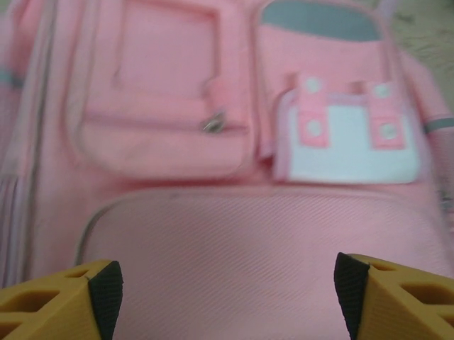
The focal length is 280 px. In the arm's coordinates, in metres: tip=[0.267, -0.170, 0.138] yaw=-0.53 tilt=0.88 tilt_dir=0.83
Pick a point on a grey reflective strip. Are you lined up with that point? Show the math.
Grey reflective strip: pixel (437, 124)
Going straight down, the gripper lands at: (196, 274)
Offset right in the image ≈ 0.216 m
Offset up in the image ≈ 0.132 m
Image right, in the arm's axes = (cos(yaw), sin(yaw)) = (cos(-0.53), sin(-0.53)) = (0.863, -0.506)
Image up, in the arm's axes = (-sin(yaw), cos(yaw)) = (0.506, 0.863)
Move = offset right · image right + offset up · image up = 0.216 · (0.863, -0.506) + 0.132 · (0.506, 0.863) = (0.253, 0.005) m
Target = tip + move = (0.267, -0.170) + (0.253, 0.005) = (0.520, -0.165) m
Length of the move = √(0.253² + 0.005²) = 0.253 m
Lined up (within 0.02 m)? 0.253 ≥ 0.02, so no
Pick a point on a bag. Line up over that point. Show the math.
Bag: pixel (164, 157)
Going straight down, the gripper lands at: (196, 274)
Offset right in the image ≈ -0.025 m
Offset up in the image ≈ 0.068 m
Image right, in the arm's axes = (cos(yaw), sin(yaw)) = (cos(-0.53), sin(-0.53)) = (0.863, -0.506)
Image up, in the arm's axes = (-sin(yaw), cos(yaw)) = (0.506, 0.863)
Move = offset right · image right + offset up · image up = -0.025 · (0.863, -0.506) + 0.068 · (0.506, 0.863) = (0.013, 0.071) m
Target = tip + move = (0.267, -0.170) + (0.013, 0.071) = (0.280, -0.099) m
Length of the move = √(0.013² + 0.071²) = 0.072 m
Lined up before the move (within 0.02 m)? 0.072 ≥ 0.02, so no
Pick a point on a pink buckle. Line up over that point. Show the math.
Pink buckle: pixel (313, 122)
Going straight down, the gripper lands at: (196, 274)
Offset right in the image ≈ 0.077 m
Offset up in the image ≈ 0.104 m
Image right, in the arm's axes = (cos(yaw), sin(yaw)) = (cos(-0.53), sin(-0.53)) = (0.863, -0.506)
Image up, in the arm's axes = (-sin(yaw), cos(yaw)) = (0.506, 0.863)
Move = offset right · image right + offset up · image up = 0.077 · (0.863, -0.506) + 0.104 · (0.506, 0.863) = (0.119, 0.051) m
Target = tip + move = (0.267, -0.170) + (0.119, 0.051) = (0.386, -0.119) m
Length of the move = √(0.119² + 0.051²) = 0.129 m
Lined up before the move (within 0.02 m)? 0.129 ≥ 0.02, so no
